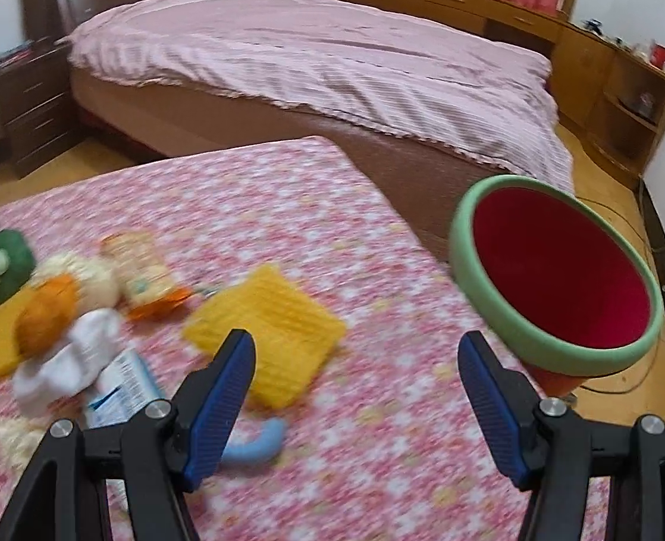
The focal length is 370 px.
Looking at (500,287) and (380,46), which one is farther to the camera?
(380,46)

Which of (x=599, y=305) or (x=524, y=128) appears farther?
(x=524, y=128)

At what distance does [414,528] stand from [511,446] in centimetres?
14.3

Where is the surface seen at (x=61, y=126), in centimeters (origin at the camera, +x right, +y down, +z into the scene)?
(-129.3, -63.0, 126.8)

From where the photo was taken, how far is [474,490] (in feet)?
0.585

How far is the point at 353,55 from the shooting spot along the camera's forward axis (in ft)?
3.253

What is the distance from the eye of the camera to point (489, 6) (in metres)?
2.088

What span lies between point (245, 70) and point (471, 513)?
101.9 centimetres

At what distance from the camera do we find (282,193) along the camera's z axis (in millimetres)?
360

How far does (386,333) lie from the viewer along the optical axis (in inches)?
10.09

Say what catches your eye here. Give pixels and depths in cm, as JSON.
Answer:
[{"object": "yellow sponge", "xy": [263, 332], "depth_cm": 22.0}, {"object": "orange wrapper", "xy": [143, 273], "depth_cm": 24.4}, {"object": "pink cover", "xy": [318, 66], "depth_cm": 83.4}, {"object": "blue-white packet", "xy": [125, 385], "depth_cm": 17.5}, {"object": "floral tablecloth", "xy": [365, 502], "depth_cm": 17.6}]

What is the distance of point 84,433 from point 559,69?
10.016 feet

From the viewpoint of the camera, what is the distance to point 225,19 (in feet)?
4.352

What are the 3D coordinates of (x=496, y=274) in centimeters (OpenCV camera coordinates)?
(21.3, 0.8, 44.3)

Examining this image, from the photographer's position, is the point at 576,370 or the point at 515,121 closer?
the point at 576,370

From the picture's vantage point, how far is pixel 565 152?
679mm

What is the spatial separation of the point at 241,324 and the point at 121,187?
0.242 meters

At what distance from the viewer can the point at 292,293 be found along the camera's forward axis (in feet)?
0.798
